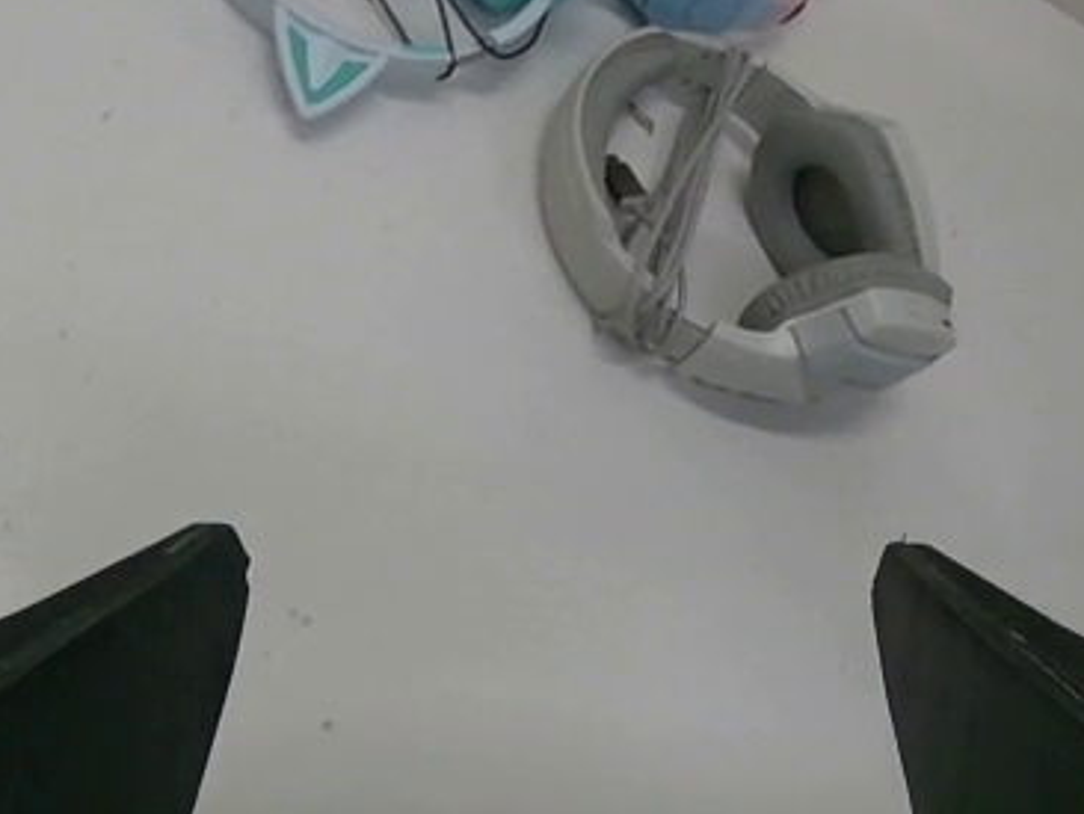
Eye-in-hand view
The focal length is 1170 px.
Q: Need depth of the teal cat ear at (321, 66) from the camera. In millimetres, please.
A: 496
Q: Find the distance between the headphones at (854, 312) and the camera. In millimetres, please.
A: 535
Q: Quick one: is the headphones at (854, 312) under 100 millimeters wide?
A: no
